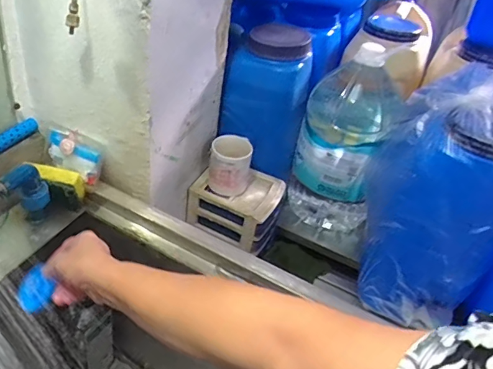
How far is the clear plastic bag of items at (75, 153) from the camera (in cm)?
76.3
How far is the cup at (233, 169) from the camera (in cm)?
88.7
